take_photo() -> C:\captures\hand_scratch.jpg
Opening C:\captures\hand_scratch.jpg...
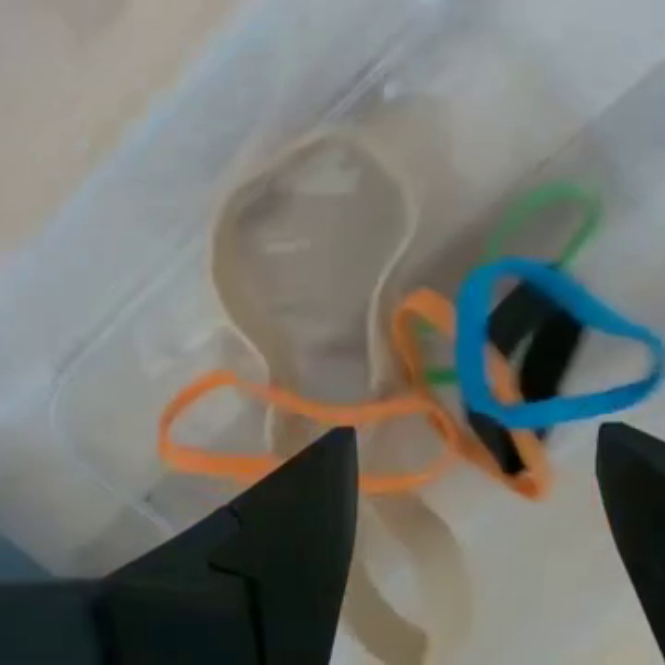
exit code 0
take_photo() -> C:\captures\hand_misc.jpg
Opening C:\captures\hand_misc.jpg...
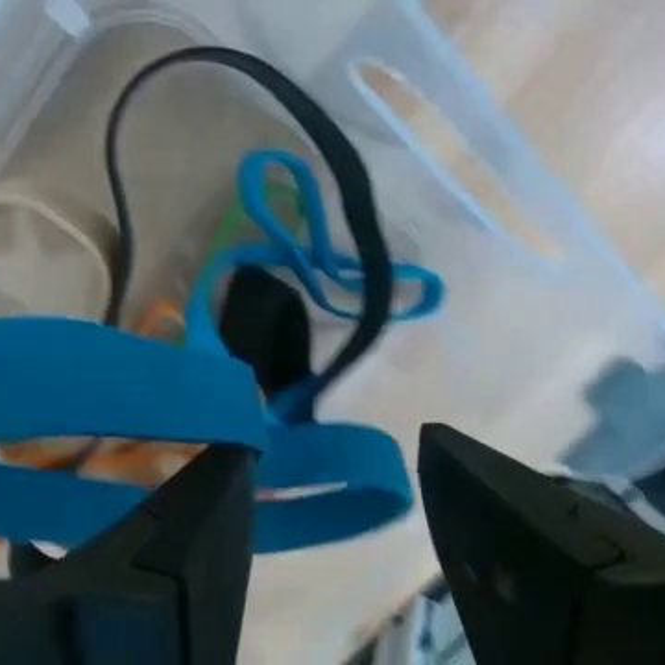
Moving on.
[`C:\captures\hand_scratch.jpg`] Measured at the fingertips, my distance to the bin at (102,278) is 11.6 centimeters.
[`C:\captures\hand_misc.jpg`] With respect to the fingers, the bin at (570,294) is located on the right.
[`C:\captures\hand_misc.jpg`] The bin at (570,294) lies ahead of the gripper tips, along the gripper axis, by 9.7 centimeters.
